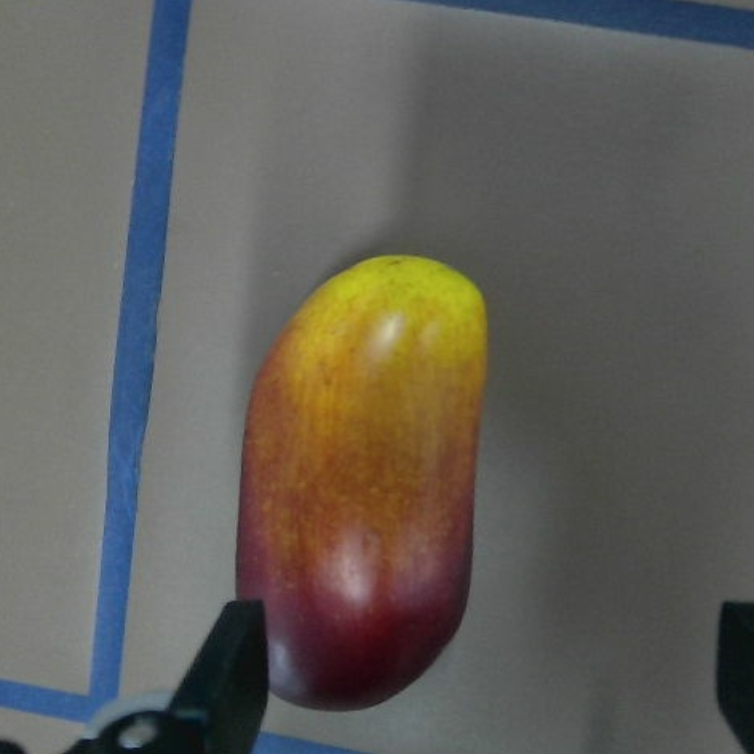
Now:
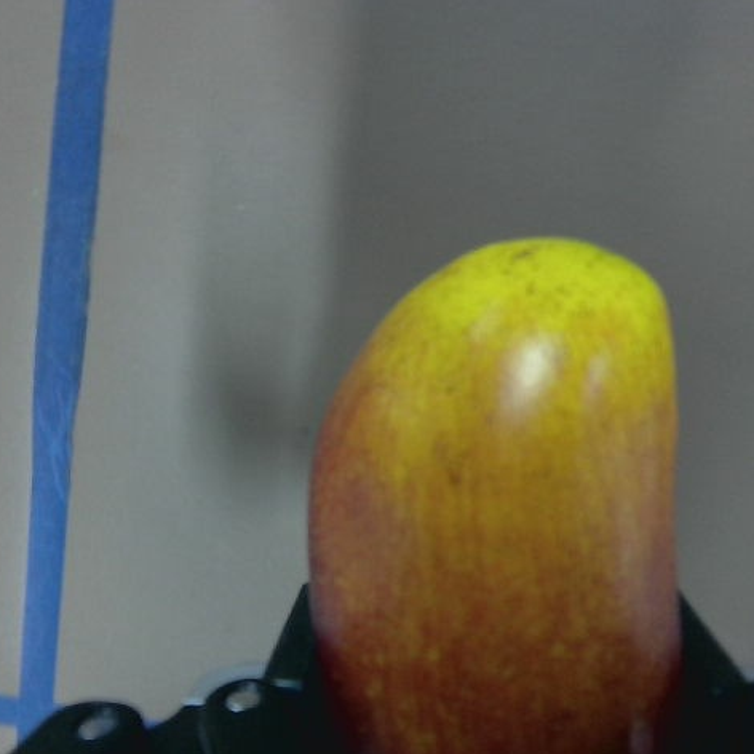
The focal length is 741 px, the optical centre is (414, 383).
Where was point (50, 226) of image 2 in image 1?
[126, 291]
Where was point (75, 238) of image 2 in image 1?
[146, 301]
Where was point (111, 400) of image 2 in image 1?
[171, 432]
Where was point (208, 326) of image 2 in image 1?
[251, 369]
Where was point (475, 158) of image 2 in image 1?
[465, 227]
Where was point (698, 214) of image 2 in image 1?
[653, 266]
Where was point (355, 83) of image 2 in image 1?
[367, 172]
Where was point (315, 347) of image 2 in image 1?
hidden
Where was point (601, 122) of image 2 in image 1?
[567, 194]
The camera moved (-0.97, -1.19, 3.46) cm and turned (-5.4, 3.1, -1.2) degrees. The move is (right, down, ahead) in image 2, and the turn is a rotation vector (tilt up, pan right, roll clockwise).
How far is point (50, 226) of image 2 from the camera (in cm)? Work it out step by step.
In image 1: (126, 291)
Lens distortion: small
Without the rotation = (126, 291) rotated by (5.4, -3.1, 1.2) degrees = (76, 209)
Shift in x = 76 - 50 = 26 px
Pixels from centre = 76 - 414 = -338 px
Depth = (focal length × move right - pixels from centre × move ahead) / shift = (741 × (-0.97) - (-338) × 3.46) / 26 = (-718.77 - (-1169.48)) / 26 = 450.71 / 26 = 17.3 cm
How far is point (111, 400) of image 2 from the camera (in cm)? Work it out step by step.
In image 1: (171, 432)
Lens distortion: small
Without the rotation = (171, 432) rotated by (5.4, -3.1, 1.2) degrees = (126, 357)
Shift in y = 357 - 400 = -43 px
Pixels from centre = 357 - 383 = -26 px
Depth = (focal length × move down - pixels from centre × move ahead) / shift = (741 × (-1.19) - (-26) × 3.46) / (-43) = (-881.79 - (-89.96)) / (-43) = -791.83 / (-43) = 18.4 cm
